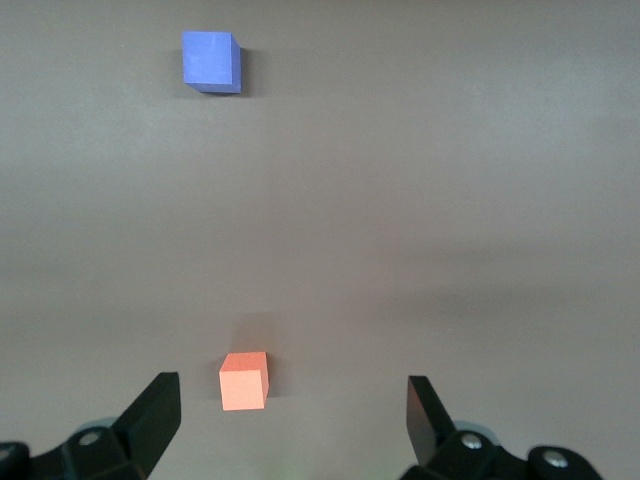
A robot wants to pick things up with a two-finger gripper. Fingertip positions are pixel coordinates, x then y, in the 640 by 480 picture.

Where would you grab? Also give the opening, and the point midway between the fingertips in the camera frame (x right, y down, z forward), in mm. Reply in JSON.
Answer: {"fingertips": [[189, 89], [237, 39]], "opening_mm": 90, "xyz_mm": [-143, -232, 503]}

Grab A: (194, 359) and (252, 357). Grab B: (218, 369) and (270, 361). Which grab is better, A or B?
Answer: B

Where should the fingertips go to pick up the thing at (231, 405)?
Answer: [[221, 362], [271, 391]]

